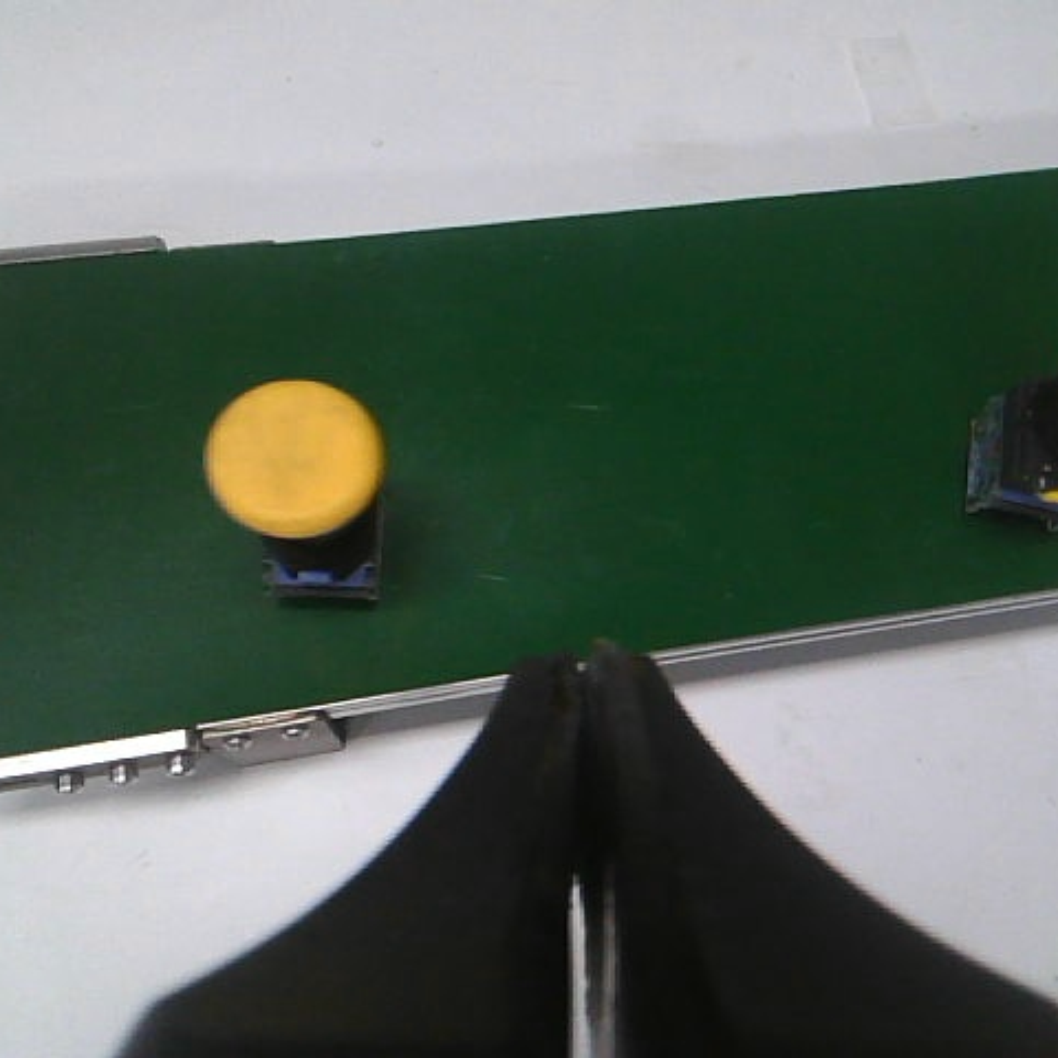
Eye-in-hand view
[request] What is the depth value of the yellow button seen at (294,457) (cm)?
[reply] roughly 25.0 centimeters
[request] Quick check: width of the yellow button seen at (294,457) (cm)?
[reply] roughly 4.0 centimeters
